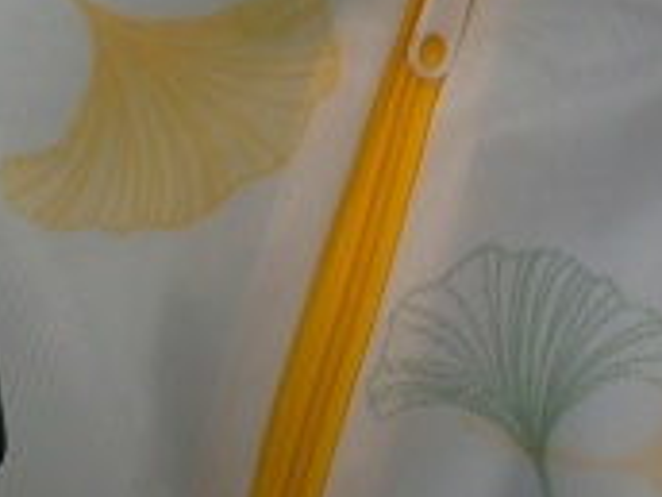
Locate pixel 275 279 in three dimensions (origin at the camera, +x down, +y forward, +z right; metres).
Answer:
(0.005, 0.144, -0.009)

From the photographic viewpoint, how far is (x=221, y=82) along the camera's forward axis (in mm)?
156

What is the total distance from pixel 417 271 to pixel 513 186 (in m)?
0.024

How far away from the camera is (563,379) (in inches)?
5.48

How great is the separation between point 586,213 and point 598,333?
22 millimetres

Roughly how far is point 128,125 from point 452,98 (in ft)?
0.195

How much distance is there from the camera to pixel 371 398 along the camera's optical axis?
13.7cm

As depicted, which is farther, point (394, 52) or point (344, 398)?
point (394, 52)

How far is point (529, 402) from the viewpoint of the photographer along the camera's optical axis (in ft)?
0.451

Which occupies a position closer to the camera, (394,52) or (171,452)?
(171,452)

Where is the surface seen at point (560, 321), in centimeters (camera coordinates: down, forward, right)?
(1.3, 14.3, 4.0)

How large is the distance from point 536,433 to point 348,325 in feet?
0.118

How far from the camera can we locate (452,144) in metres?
0.154

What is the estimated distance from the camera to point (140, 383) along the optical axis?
0.136m

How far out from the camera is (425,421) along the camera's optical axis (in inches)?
5.35

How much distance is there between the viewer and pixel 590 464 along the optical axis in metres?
0.134

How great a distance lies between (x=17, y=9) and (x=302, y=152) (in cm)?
6.0

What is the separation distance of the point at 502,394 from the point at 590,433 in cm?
1.6

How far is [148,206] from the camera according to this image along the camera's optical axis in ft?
0.483

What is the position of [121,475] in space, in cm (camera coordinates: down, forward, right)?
(3.6, 13.1, -3.3)
